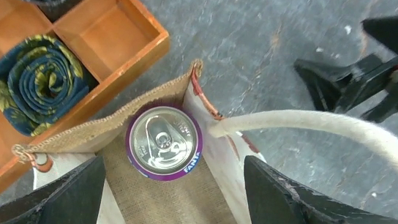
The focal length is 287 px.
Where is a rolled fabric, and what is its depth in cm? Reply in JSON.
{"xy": [37, 85], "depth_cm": 30.4}
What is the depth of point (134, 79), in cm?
34.0
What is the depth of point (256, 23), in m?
0.355
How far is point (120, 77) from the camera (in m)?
0.303
